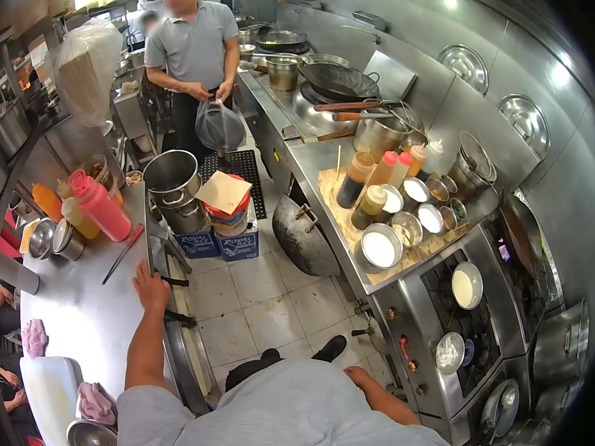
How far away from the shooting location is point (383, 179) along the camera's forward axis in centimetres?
79.5

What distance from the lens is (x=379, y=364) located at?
3.835 ft

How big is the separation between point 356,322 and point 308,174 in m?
0.984

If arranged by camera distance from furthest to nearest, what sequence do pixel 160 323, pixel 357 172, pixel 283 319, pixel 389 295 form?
1. pixel 283 319
2. pixel 389 295
3. pixel 357 172
4. pixel 160 323

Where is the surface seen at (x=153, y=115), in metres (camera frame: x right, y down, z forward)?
(-1.417, -1.110, 1.787)

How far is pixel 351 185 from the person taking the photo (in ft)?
2.345

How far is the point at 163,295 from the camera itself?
1.606 ft

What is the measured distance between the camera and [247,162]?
1934mm

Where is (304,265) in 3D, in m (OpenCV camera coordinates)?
(0.037, 0.210, 1.123)

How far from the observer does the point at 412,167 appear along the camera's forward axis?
79.9 cm

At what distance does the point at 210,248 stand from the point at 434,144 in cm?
130.0

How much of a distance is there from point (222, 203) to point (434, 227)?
2.811 ft

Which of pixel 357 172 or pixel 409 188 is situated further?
pixel 409 188

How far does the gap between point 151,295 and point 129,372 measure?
252mm

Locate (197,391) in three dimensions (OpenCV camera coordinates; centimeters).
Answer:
(-34.4, 61.6, 60.4)

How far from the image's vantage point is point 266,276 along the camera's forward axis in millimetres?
1408

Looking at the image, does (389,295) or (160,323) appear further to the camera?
(389,295)

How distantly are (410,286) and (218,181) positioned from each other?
92.9 cm

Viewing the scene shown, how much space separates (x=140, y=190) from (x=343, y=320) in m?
1.290

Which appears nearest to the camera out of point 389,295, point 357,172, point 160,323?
point 160,323

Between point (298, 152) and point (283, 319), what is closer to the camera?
point (298, 152)

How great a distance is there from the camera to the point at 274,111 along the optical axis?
3.351 feet

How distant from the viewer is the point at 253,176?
183.9cm
